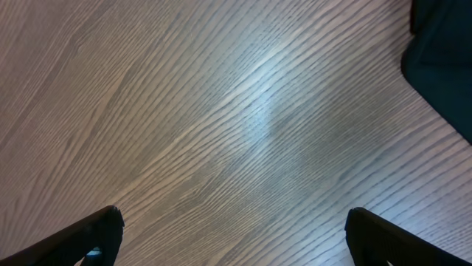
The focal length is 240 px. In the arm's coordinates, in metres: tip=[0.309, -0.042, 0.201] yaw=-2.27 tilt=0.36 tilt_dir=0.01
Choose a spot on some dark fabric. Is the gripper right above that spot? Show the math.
Dark fabric: pixel (436, 61)
Spot straight below the gripper: (275, 134)
Error right in the picture ≈ 0.153 m
Error up in the picture ≈ 0.082 m
Picture right, in the arm's axes = (cos(yaw), sin(yaw)) = (cos(-2.27), sin(-2.27)) = (-0.644, -0.765)
Picture up, in the arm's axes = (-sin(yaw), cos(yaw)) = (0.765, -0.644)
Move = error right × picture right + error up × picture up = 0.153 × (-0.644, -0.765) + 0.082 × (0.765, -0.644) = (-0.036, -0.170) m
Goal = tip + move = (0.309, -0.042) + (-0.036, -0.170) = (0.273, -0.212) m
Length of the move = √((-0.036)² + (-0.170)²) = 0.174 m
Lined up (within 0.02 m)? 0.174 ≥ 0.02, so no
